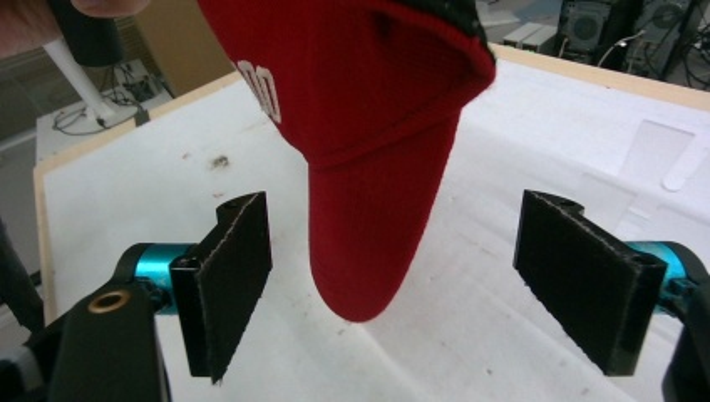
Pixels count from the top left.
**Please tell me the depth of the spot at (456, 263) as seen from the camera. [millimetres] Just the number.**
244

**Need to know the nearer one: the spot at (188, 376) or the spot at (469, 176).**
spot at (188, 376)

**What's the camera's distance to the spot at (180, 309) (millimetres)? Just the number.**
69

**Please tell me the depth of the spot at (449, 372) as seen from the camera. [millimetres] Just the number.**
195

